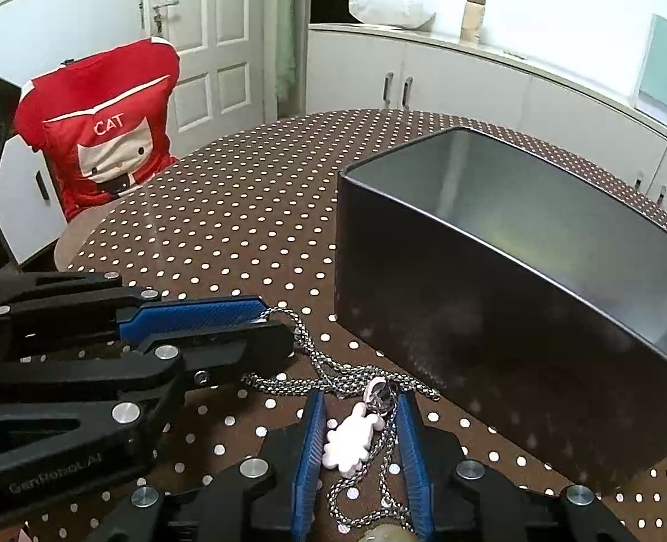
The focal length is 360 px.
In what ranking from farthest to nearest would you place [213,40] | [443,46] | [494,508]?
[213,40]
[443,46]
[494,508]

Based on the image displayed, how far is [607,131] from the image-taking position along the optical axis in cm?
63.9

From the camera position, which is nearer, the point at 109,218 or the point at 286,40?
the point at 109,218

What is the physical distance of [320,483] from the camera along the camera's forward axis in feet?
0.34

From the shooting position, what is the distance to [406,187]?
0.15 meters

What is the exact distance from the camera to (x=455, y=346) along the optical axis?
0.364 ft

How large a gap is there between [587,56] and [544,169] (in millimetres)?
1268

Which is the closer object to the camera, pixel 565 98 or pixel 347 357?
pixel 347 357

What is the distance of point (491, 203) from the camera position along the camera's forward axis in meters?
0.17

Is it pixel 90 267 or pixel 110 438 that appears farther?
pixel 90 267

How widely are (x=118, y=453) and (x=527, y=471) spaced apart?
12.9 centimetres

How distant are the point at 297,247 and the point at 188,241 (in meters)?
0.06

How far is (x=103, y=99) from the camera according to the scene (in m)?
0.71

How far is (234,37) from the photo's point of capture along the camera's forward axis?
167.9cm

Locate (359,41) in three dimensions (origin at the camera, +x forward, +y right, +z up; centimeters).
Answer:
(98.2, 6.8, 72.7)

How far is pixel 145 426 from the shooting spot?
70 millimetres

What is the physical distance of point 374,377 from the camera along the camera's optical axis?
132 mm

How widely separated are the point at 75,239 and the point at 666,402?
0.92 metres

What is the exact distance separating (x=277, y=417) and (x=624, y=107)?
94.1cm

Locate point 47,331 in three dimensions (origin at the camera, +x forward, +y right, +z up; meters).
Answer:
(0.103, -0.107, -0.019)

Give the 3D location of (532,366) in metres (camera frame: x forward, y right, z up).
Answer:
(0.091, 0.058, -0.027)

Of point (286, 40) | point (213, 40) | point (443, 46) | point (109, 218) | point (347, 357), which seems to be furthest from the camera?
point (286, 40)

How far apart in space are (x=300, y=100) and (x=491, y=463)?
102.94 inches
